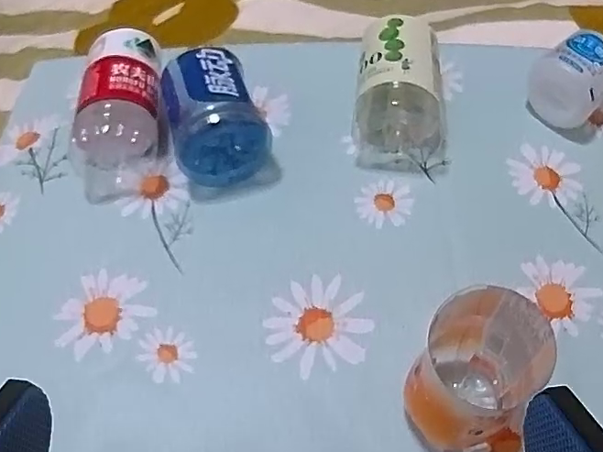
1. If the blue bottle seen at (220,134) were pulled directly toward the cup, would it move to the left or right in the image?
right
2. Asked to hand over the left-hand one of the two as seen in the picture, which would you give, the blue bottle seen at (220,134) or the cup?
the blue bottle
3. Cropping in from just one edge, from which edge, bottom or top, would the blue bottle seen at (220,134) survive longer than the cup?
bottom
